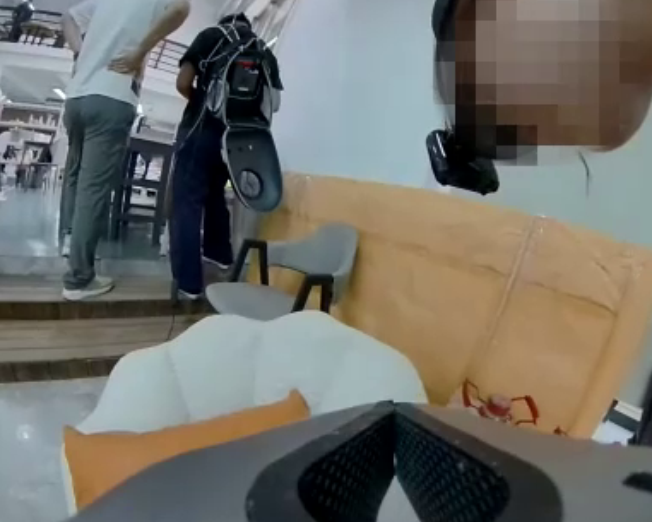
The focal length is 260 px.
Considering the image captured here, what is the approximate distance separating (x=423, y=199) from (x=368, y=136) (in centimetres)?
52.9

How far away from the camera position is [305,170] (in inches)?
64.49

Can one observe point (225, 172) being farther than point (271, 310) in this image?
Yes

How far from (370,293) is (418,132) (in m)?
0.722

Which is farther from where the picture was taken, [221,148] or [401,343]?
[221,148]

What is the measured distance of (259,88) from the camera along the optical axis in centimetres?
123.7

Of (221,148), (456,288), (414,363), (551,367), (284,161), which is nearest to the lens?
(551,367)

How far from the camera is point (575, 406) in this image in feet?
1.433

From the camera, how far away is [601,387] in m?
0.392

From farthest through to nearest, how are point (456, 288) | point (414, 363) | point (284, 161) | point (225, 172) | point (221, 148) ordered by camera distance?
point (284, 161) > point (225, 172) > point (221, 148) > point (414, 363) > point (456, 288)

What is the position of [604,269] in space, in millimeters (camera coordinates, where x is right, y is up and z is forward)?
(720, -14, 429)

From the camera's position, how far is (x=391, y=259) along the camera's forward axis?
1006mm

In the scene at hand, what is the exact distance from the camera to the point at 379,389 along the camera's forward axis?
21.08 inches

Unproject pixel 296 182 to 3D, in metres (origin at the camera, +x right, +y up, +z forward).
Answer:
(-0.188, 0.482, 1.595)

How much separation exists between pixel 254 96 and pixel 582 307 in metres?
1.641

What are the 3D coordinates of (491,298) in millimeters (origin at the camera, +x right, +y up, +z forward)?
(506, -116, 680)

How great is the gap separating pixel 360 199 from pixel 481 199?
53.6cm

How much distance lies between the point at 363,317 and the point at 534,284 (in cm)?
70.1

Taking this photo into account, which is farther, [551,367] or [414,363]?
[414,363]

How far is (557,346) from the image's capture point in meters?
0.511

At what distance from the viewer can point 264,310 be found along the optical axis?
916mm

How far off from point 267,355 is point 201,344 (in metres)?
0.175

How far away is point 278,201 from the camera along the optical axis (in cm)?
141.3
